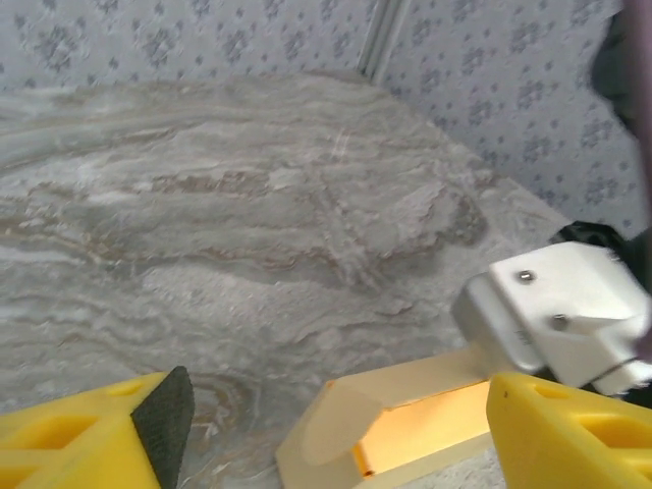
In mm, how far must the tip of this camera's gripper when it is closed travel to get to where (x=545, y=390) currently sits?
44

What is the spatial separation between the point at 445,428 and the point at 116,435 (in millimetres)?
142

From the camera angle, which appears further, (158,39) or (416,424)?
(158,39)

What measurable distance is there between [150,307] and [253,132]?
27.8cm

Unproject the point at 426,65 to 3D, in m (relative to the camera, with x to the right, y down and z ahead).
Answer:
(0.177, -0.333, 0.737)

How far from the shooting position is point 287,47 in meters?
0.648

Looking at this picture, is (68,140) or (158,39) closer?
(68,140)

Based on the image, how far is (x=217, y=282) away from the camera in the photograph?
12.67 inches

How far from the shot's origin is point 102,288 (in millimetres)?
288

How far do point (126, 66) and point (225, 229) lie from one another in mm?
295

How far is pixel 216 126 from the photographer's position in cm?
48.2

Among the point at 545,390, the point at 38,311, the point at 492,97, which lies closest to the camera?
the point at 545,390

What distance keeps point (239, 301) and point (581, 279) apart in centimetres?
23.6

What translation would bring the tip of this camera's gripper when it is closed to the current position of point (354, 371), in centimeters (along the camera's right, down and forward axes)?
(1.6, 6.0, 20.8)

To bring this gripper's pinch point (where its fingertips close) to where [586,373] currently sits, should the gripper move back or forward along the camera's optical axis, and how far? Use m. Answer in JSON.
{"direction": "forward", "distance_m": 0.032}

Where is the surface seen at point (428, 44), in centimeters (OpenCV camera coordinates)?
(17.7, -36.4, 72.0)

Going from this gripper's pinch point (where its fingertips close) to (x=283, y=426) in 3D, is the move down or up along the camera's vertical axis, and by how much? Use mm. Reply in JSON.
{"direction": "down", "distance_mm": 82}

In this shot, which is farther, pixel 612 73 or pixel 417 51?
pixel 417 51

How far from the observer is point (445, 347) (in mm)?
343

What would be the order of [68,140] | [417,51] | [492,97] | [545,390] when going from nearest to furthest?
[545,390] < [68,140] < [492,97] < [417,51]

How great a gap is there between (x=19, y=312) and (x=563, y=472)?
31.1 cm

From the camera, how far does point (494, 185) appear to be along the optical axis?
0.584 meters

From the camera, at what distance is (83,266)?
29.7cm

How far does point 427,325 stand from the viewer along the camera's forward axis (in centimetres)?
35.4

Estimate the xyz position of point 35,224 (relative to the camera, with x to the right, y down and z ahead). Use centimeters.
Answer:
(-23.2, -1.6, 31.0)

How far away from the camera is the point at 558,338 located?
0.134m
